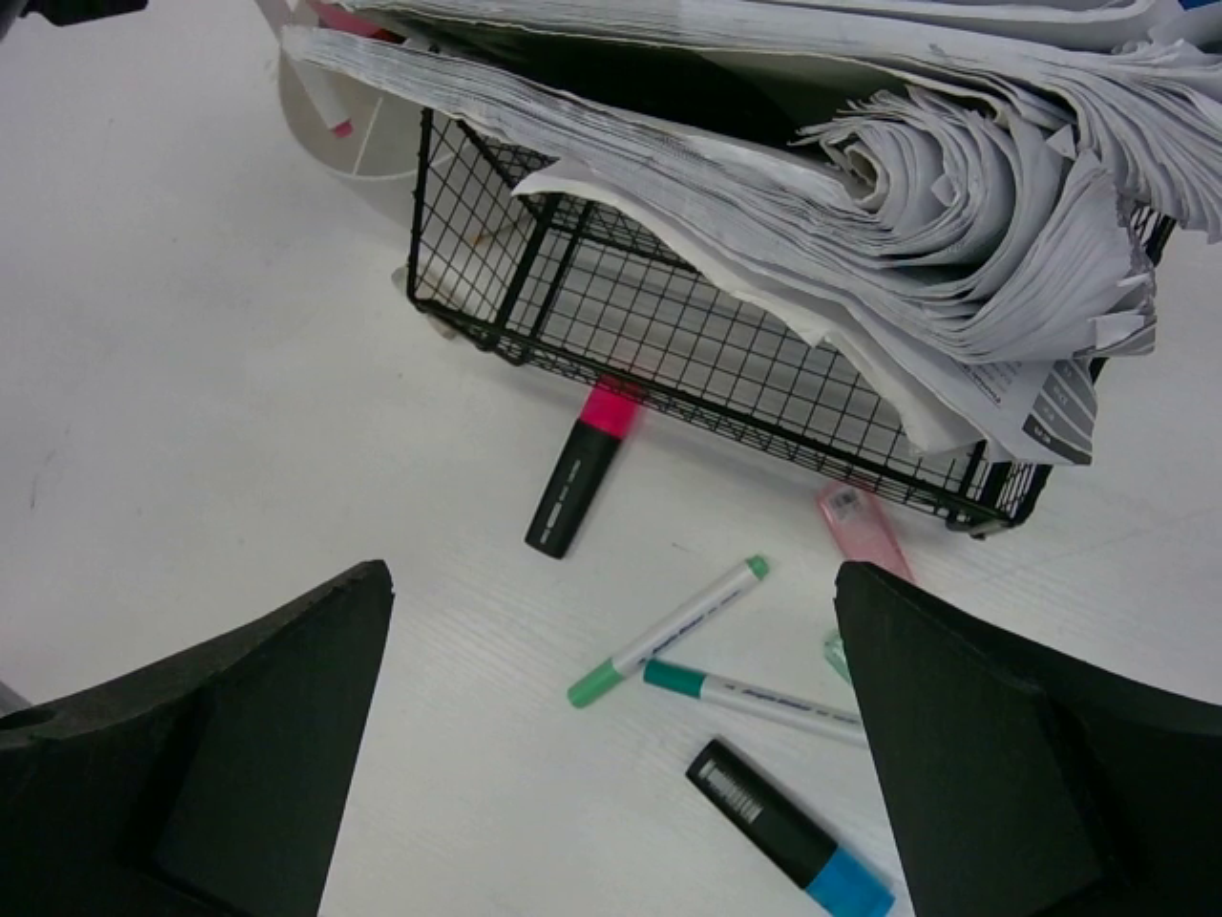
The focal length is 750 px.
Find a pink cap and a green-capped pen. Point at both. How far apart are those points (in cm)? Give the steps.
Pink cap: at (608, 411), depth ≈ 39.8 cm
Green-capped pen: at (669, 633), depth ≈ 37.7 cm
Difference in the image plane ≈ 11.7 cm
Depth difference = 39.8 − 37.7 = 2.1 cm
Straight-line distance = √(difference in the image plane² + depth difference²) = √(11.7² + 2.1²) = 11.9 cm
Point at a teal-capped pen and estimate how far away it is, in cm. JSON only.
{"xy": [755, 702], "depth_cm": 36.1}
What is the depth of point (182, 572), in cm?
47.7
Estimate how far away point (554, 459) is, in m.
0.417
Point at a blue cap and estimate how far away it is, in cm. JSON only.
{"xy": [848, 885], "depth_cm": 33.3}
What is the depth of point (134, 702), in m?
0.081
